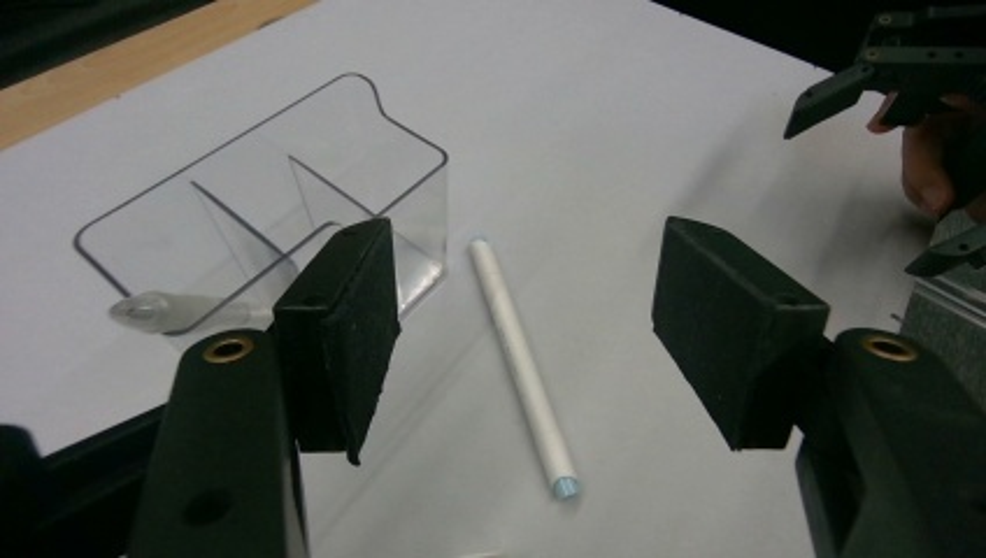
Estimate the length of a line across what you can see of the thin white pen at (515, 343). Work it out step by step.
Actual size ≈ 14.2 cm
Opposite edges: (480, 241), (568, 498)
Size in the image = √((568 − 480)² + (498 − 241)²) = 272 px
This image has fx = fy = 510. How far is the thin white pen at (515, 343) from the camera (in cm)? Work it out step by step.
Depth = focal length × actual size ÷ size in the image = 510 × 14.2 ÷ 272 = 26.6 cm
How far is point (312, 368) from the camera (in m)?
0.075
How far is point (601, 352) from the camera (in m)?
0.267
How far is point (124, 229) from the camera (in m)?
0.180
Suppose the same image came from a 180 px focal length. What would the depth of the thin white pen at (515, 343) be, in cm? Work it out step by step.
Depth = focal length × actual size ÷ size in the image = 180 × 14.2 ÷ 272 = 9.4 cm
